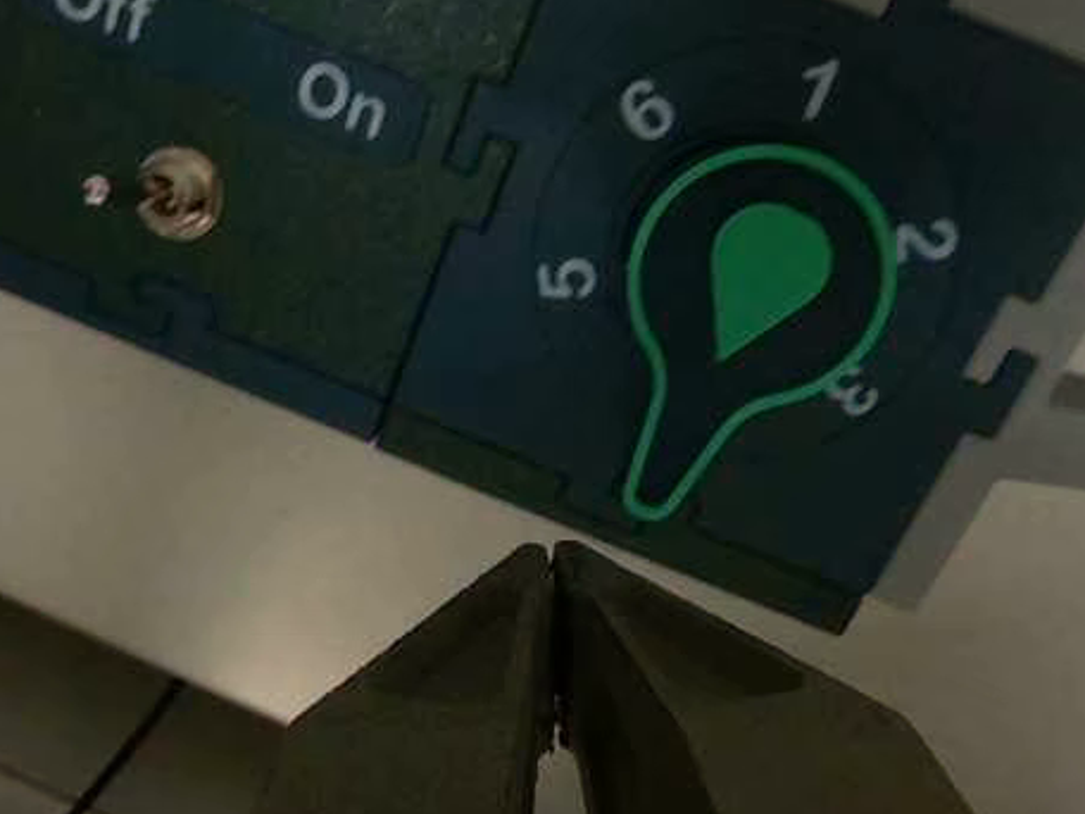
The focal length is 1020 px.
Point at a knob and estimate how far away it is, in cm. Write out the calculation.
Location: (760, 301)
Edges: (633, 331), (880, 333)
Size in the image = sqrt((880 - 633)^2 + (333 - 331)^2) = 247 px
True size: about 3.9 cm
Depth = focal length * true size / size in the image = 1020 * 3.9 / 247 = 16.1 cm
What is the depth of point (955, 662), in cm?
29.2
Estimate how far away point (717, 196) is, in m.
0.159
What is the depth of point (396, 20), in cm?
17.6
